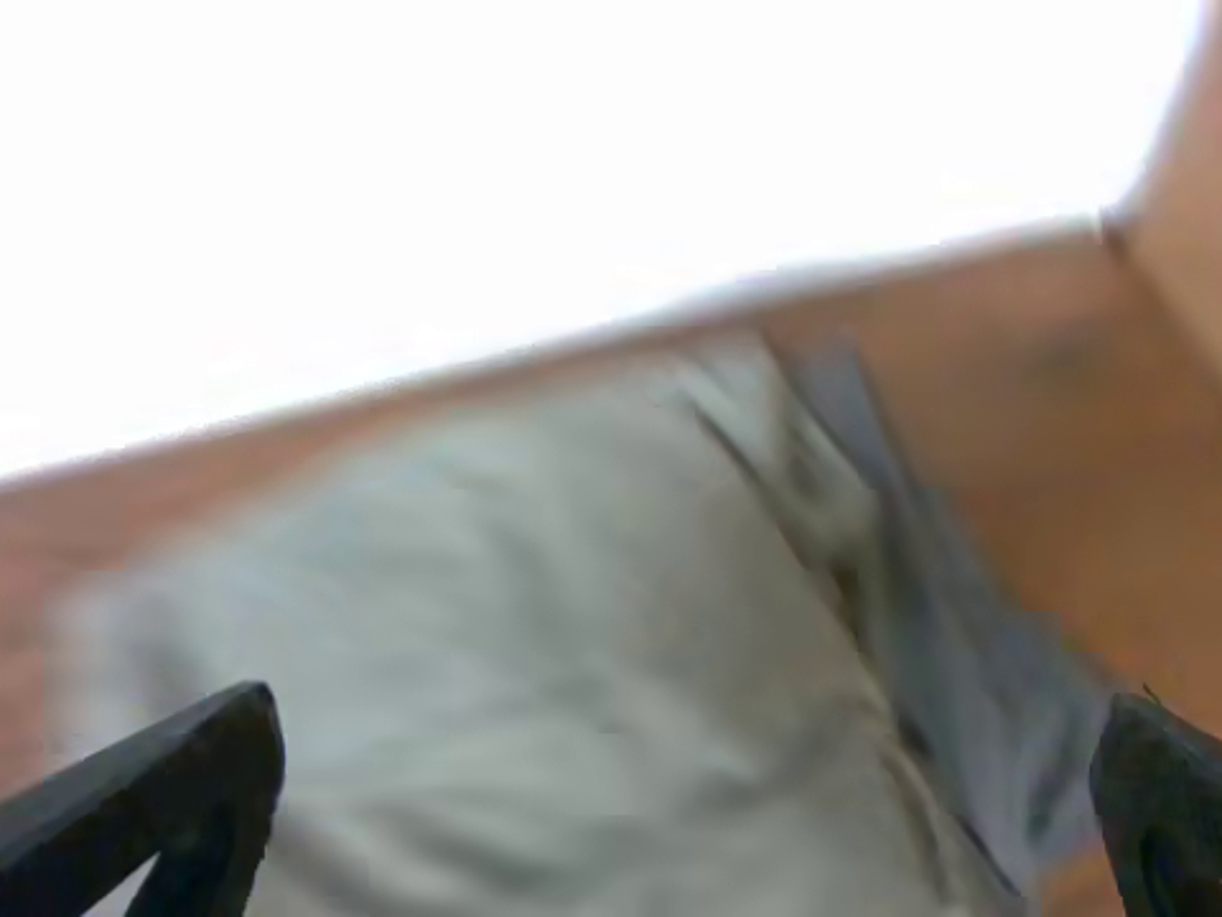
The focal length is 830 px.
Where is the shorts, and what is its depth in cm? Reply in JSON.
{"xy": [518, 635], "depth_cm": 35.1}
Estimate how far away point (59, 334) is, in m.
0.350
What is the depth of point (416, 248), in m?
0.359
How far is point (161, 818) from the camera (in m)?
0.075
